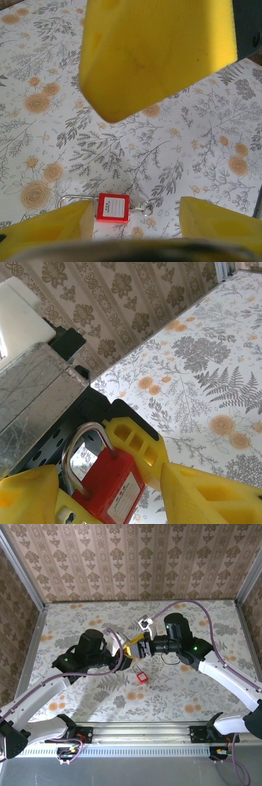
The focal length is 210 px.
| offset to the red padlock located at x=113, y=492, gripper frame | right by 3 mm / down by 24 mm / forward by 10 mm |
